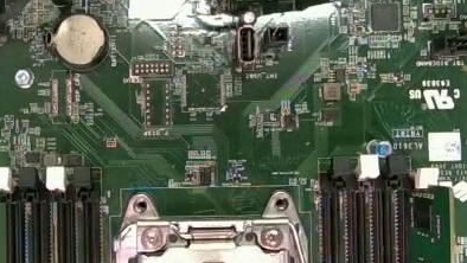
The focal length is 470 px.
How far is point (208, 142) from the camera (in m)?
0.189
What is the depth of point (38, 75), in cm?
19.1
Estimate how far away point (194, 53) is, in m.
0.190
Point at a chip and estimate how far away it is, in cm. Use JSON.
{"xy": [383, 13], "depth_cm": 18.9}
